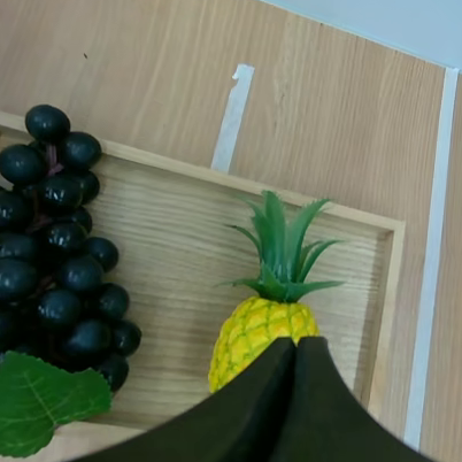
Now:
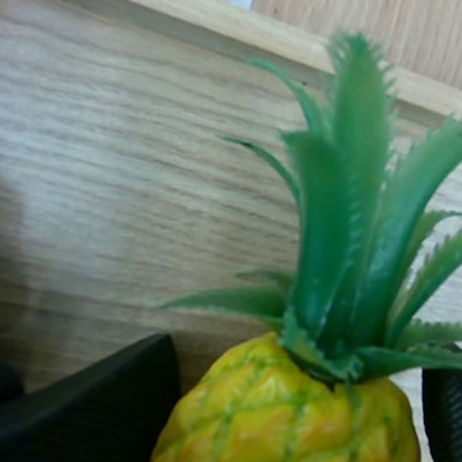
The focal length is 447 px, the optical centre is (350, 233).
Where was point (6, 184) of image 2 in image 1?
[128, 249]
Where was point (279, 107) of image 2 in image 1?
[244, 211]
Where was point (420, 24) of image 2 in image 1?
[305, 171]
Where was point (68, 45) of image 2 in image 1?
[155, 191]
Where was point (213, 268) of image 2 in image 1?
[217, 282]
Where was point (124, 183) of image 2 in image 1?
[178, 246]
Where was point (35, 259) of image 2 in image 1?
[139, 281]
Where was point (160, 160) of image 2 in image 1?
[193, 236]
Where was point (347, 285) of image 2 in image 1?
[274, 267]
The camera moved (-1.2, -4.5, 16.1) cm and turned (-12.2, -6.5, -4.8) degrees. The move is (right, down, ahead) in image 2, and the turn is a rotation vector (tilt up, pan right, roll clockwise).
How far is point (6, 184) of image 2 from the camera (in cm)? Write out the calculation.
In image 1: (128, 249)
Lens distortion: too large to triangulate
Estimated depth ≈ 11.3 cm
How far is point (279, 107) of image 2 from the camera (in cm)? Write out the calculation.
In image 1: (244, 211)
Lens distortion: small
With the camera's turn undone = (244, 211) rotated by (12.2, 6.5, 4.8) degrees = (300, 108)
Disparity in x = 300 - 279 = 21 px
Pixels from centre = 300 - 350 = -50 px
Depth = (focal length × move right - pixels from centre × move ahead) / disparity = (447 × (-1.2) - (-50) × 16.1) / 21 = (-536.4 - (-805)) / 21 = 268.6 / 21 = 12.8 cm
